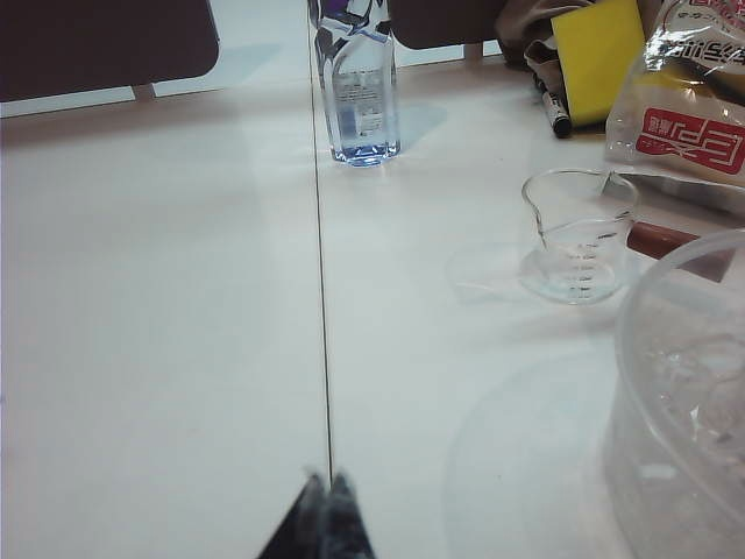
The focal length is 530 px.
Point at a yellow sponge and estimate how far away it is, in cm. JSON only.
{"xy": [598, 35], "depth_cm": 45.0}
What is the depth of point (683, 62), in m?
0.343
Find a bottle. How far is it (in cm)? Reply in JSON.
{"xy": [353, 37], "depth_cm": 39.3}
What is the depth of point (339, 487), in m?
0.220
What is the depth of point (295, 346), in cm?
28.8
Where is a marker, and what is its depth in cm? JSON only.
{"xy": [557, 115], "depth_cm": 46.5}
